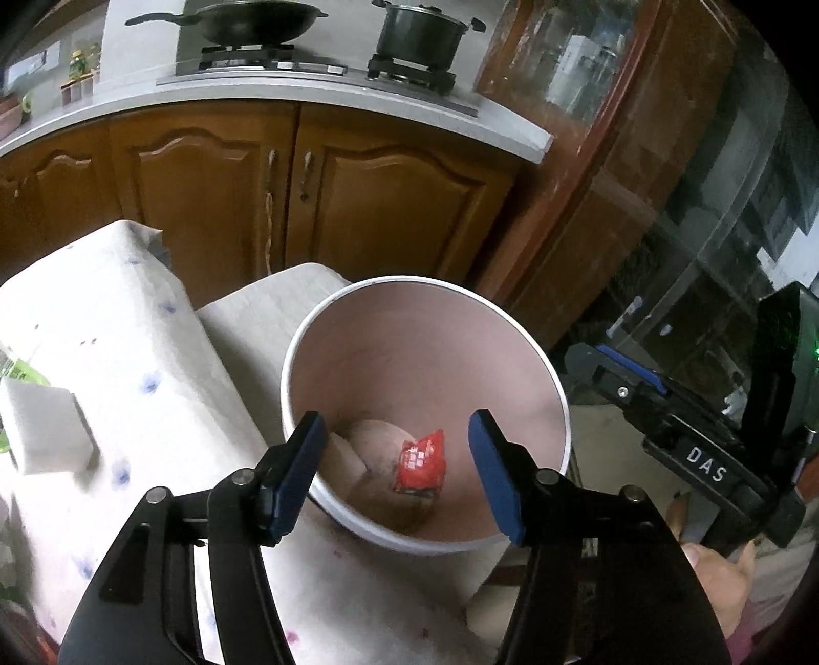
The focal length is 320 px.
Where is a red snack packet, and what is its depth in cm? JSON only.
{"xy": [421, 461], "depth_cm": 33.0}
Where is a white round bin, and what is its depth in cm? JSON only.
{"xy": [425, 317], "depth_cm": 28.0}
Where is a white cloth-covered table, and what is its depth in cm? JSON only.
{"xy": [154, 389], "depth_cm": 15.4}
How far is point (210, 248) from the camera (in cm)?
63.3
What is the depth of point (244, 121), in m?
0.43
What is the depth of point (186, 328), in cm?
20.5
